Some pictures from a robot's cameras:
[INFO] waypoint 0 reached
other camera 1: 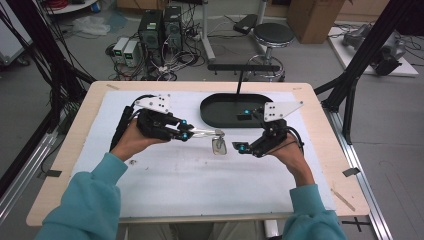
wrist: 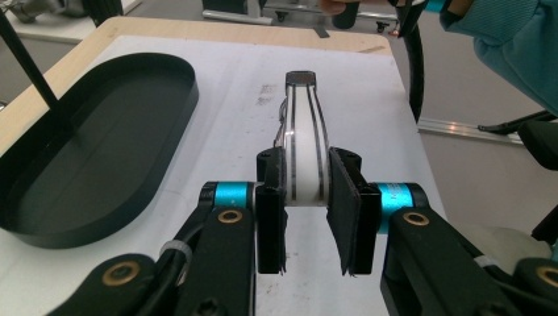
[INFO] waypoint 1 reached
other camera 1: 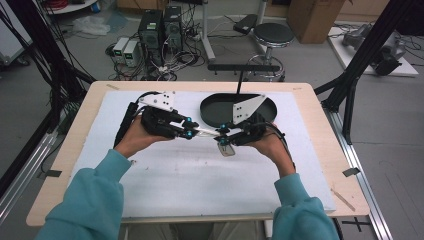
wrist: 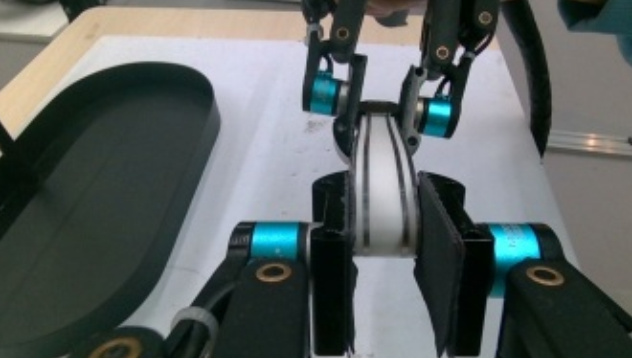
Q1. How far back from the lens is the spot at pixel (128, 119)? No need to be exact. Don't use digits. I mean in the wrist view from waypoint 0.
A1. fifteen inches

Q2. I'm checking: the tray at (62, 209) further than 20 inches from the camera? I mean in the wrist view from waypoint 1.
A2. no

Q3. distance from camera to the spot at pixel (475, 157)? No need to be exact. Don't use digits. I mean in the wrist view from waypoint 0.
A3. forty-seven inches

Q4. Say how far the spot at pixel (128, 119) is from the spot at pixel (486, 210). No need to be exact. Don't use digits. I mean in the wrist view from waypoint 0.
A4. forty-seven inches

